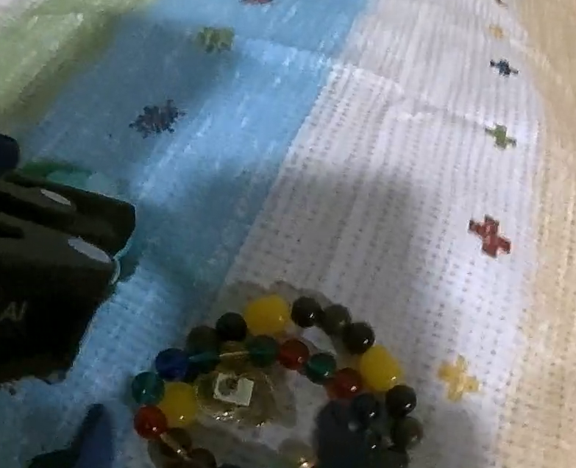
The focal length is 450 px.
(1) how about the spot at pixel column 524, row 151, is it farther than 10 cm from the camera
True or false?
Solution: true
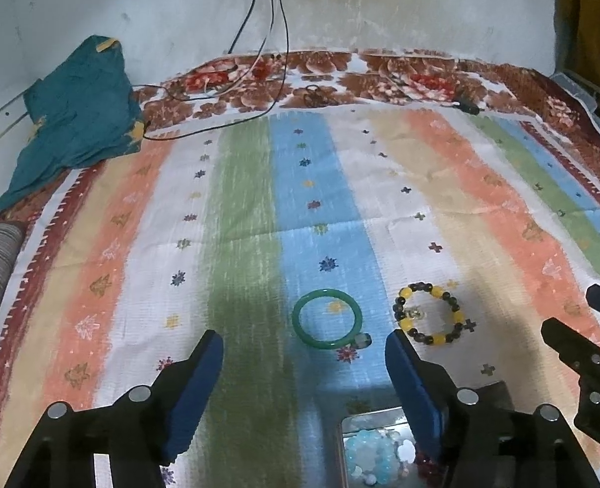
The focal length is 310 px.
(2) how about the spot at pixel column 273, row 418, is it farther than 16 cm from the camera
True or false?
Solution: true
